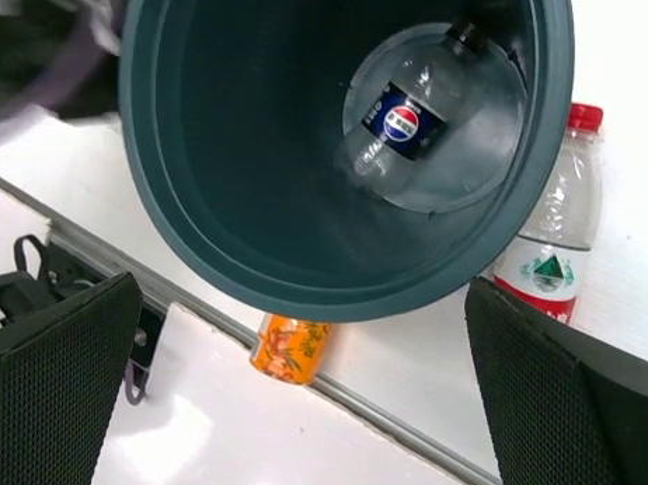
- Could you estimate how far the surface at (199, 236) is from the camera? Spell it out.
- three hundred millimetres
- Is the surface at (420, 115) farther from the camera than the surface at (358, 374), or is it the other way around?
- the surface at (358, 374)
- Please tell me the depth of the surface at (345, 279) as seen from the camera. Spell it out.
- two hundred seventy-nine millimetres
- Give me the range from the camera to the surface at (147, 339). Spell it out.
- six hundred thirty-one millimetres
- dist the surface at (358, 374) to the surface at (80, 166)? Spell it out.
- four hundred six millimetres
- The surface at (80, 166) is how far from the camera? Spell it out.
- six hundred forty-eight millimetres
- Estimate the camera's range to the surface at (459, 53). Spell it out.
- four hundred thirty-two millimetres
